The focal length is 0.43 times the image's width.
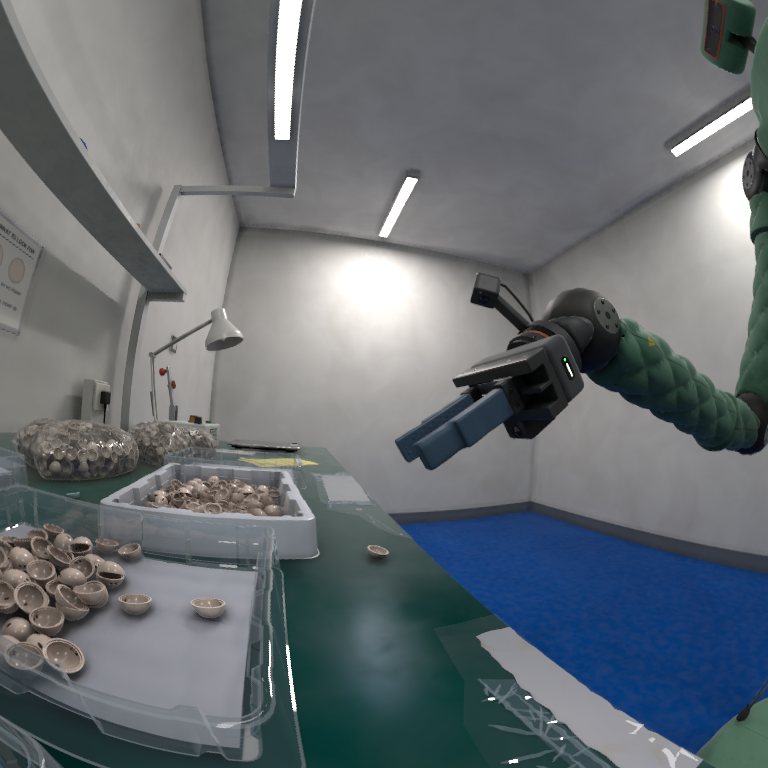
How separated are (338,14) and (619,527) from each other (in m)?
3.465

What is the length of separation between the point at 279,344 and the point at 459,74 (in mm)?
2235

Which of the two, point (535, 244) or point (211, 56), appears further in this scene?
point (535, 244)

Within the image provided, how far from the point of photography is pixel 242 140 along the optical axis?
1524 millimetres

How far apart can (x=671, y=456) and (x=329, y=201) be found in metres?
3.059

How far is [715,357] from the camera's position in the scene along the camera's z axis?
4.123 ft

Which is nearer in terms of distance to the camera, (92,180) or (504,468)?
(92,180)

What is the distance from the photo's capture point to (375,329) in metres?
2.735

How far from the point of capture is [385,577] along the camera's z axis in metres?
0.177

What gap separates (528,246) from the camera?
268.2cm

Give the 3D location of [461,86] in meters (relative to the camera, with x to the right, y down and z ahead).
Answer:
(0.393, -1.510, 1.153)

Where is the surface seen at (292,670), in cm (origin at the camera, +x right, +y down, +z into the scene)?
(-3.4, 10.5, 8.5)

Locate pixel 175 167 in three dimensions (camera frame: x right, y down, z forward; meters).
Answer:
(-0.967, -1.004, 1.076)

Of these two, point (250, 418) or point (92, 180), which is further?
point (250, 418)

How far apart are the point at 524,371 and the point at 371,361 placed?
8.208 ft

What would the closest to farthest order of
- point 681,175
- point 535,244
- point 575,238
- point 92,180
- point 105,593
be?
point 105,593 → point 92,180 → point 681,175 → point 575,238 → point 535,244

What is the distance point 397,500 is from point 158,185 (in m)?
2.665

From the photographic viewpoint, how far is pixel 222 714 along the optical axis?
0.169 ft

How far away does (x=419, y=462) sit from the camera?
270.4cm

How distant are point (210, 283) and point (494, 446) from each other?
2735 millimetres

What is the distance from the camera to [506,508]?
2.856 meters

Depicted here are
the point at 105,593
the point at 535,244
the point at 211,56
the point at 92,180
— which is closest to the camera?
the point at 105,593

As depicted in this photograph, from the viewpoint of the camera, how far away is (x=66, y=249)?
553mm
